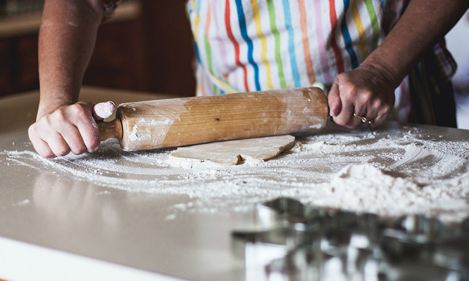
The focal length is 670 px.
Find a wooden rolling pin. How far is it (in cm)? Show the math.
Pixel: (215, 117)
Edge pixels: (99, 130), (326, 108)
Apparent size = √((326 − 99)² + (130 − 108)²) = 228 px
True size ≈ 28.3 cm
Depth = focal length × true size / apparent size = 670 × 28.3 / 228 = 83.2 cm
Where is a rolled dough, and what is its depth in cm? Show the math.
Pixel: (235, 150)
Edge pixels: (169, 157), (294, 144)
Apparent size = √((294 − 169)² + (157 − 144)²) = 126 px
True size ≈ 15.1 cm
Depth = focal length × true size / apparent size = 670 × 15.1 / 126 = 80.3 cm
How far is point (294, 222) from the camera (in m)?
0.583
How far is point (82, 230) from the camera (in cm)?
62.1
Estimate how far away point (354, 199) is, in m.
0.641
